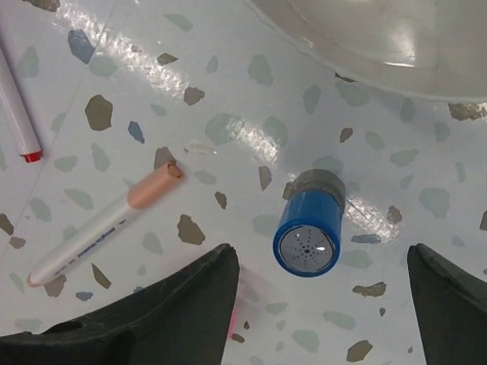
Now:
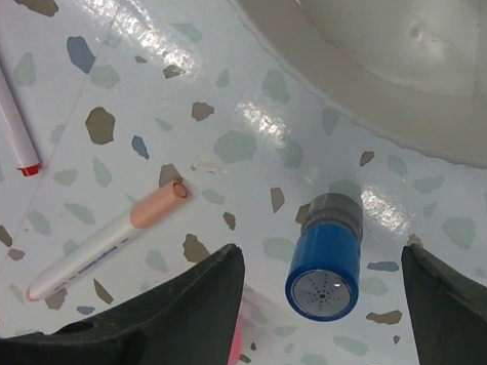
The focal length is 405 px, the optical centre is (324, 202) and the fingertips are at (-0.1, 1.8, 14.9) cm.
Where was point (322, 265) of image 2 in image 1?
[306, 221]
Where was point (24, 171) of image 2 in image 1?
[26, 158]
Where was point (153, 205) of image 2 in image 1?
[149, 186]
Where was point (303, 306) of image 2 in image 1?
[290, 262]
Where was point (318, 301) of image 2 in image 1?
[303, 257]
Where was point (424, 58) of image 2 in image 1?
[391, 35]
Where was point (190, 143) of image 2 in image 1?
[182, 126]
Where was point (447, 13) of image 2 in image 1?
out of view
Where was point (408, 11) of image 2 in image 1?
out of view
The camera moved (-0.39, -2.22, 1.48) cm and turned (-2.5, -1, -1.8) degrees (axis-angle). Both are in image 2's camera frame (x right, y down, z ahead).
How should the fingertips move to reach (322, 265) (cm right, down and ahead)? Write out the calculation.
Match in image 1: (306, 221)
Lens distortion: small
Without the rotation = (306, 221) rotated by (2.5, 1, 1.8) degrees = (313, 203)
Shift in y = 203 - 265 = -62 px
Pixels from centre = 203 - 202 = 1 px
Depth = (focal length × move down - pixels from centre × move ahead) / shift = (405 × (-2.22) - 1 × 1.48) / (-62) = (-899.1 - 1.48) / (-62) = -900.58 / (-62) = 14.5 cm
Right of the camera = (x - centre x) × depth / focal length = (322 - 324) × 14.5 / 405 = -0.1 cm
Down from the camera = (y - centre y) × depth / focal length = (265 - 202) × 14.5 / 405 = 2.3 cm
Offset = (right, down, depth) - fingertips = (-0.1, 2.3, 14.5) - (-0.1, 1.8, 14.9) = (0.0, 0.5, -0.4) cm
Between the fingers? yes
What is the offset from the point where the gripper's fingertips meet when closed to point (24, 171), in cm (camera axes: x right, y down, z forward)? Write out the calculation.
Match in image 1: (26, 158)
Lens distortion: small
Without the rotation = (26, 158) rotated by (2.5, 1, 1.8) degrees = (37, 131)
Shift in y = 131 - 171 = -40 px
Pixels from centre = 131 - 202 = -71 px
Depth = (focal length × move down - pixels from centre × move ahead) / shift = (405 × (-2.22) - (-71) × 1.48) / (-40) = (-899.1 - (-105.08)) / (-40) = -794.02 / (-40) = 19.9 cm
Right of the camera ≈ -15.0 cm
Down from the camera ≈ -1.5 cm
Offset = (right, down, depth) - fingertips = (-15.0, -1.5, 19.9) - (-0.1, 1.8, 14.9) = (-14.9, -3.3, 5.0) cm
Between the fingers? no
